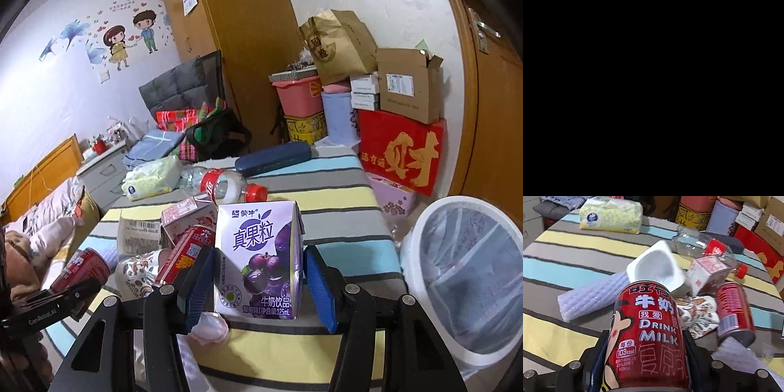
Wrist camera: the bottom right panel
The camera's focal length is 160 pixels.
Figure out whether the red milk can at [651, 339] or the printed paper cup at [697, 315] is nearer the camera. red milk can
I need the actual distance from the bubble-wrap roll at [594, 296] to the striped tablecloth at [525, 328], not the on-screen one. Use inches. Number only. 3.7
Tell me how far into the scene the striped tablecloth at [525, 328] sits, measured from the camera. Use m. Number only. 0.146
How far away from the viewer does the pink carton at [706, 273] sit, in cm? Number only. 20.2
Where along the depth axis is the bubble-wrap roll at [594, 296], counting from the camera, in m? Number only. 0.169
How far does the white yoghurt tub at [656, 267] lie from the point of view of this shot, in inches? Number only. 7.0
